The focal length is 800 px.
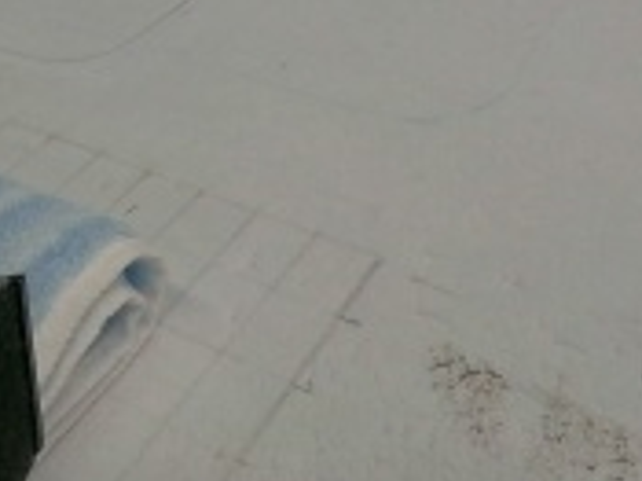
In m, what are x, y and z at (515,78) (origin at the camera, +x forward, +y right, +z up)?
(0.281, 0.066, 0.055)

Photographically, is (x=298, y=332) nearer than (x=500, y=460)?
No

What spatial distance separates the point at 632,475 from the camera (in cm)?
16.8

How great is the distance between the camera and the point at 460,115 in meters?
0.264

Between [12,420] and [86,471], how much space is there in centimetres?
8.2

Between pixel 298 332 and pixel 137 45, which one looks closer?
pixel 298 332

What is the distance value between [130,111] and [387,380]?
13.6 centimetres

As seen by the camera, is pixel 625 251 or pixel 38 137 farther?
pixel 38 137

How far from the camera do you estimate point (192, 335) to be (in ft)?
0.641

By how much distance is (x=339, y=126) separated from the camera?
0.852 ft

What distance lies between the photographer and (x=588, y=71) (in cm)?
28.3

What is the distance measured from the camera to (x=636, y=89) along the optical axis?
0.903 feet

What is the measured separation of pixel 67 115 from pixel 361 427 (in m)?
0.153

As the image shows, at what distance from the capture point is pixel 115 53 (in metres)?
0.294

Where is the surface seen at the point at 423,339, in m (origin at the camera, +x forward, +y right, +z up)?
(0.195, 0.025, -0.024)

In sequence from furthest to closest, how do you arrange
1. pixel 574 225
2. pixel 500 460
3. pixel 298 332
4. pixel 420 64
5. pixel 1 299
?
pixel 420 64
pixel 574 225
pixel 298 332
pixel 500 460
pixel 1 299

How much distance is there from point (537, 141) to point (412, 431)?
0.116m

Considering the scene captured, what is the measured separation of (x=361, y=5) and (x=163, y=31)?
0.078m

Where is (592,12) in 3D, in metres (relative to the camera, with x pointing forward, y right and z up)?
(0.313, 0.102, 0.086)

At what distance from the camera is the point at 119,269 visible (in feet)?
0.612

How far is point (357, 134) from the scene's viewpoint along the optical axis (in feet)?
0.845

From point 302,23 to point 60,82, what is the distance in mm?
93

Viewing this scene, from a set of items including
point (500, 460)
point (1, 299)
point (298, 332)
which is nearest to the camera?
point (1, 299)
